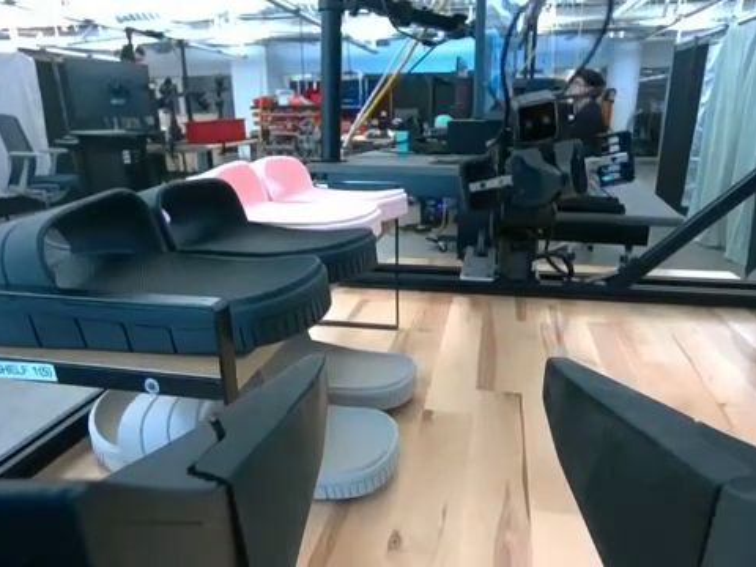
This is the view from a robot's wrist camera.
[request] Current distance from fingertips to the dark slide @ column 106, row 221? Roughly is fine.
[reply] about 0.27 metres
